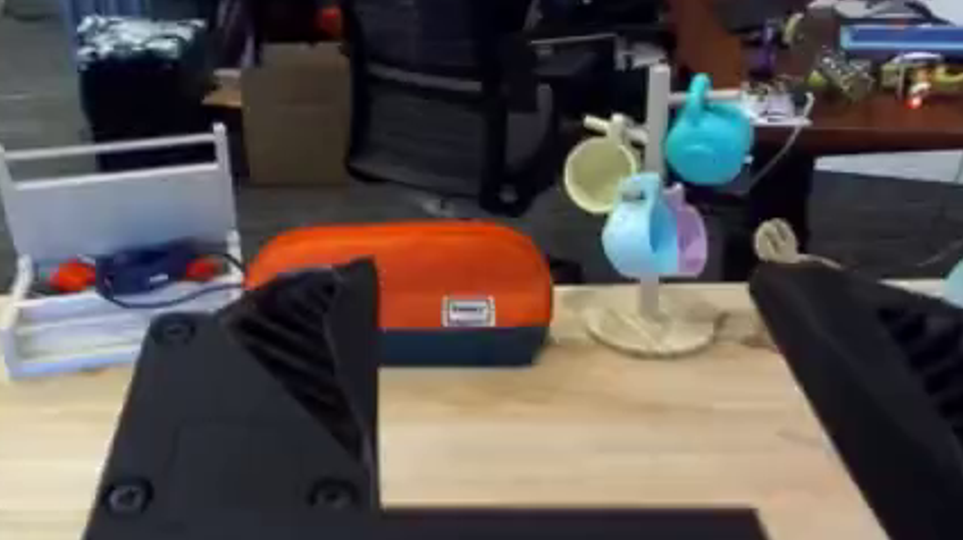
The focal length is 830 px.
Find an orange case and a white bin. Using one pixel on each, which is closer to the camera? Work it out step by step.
Orange case: at (398, 291), depth ≈ 61.3 cm
White bin: at (114, 232), depth ≈ 70.9 cm
Depths: 61.3 < 70.9
Answer: orange case
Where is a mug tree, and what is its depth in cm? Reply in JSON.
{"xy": [650, 305], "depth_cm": 65.2}
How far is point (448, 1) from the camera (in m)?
1.85
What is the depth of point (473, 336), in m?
0.62
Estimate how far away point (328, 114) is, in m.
3.21
